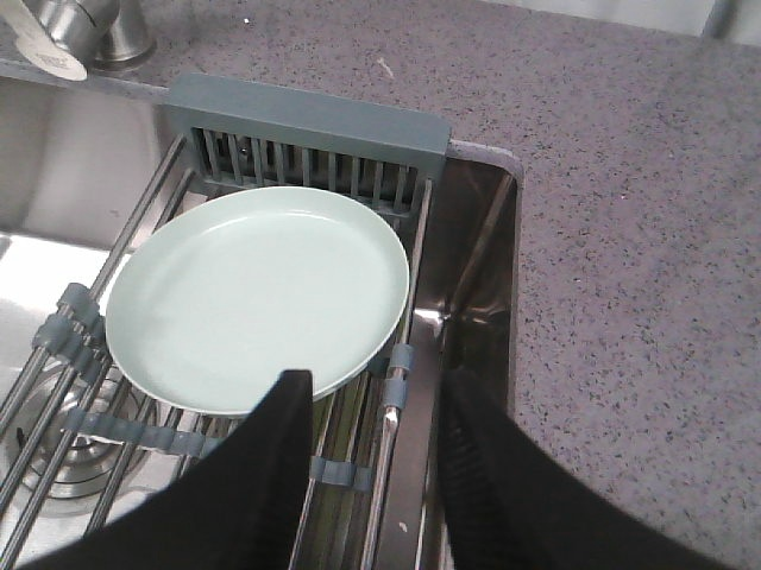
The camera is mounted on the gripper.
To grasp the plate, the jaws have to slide left.
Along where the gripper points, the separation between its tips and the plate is 258 millimetres.
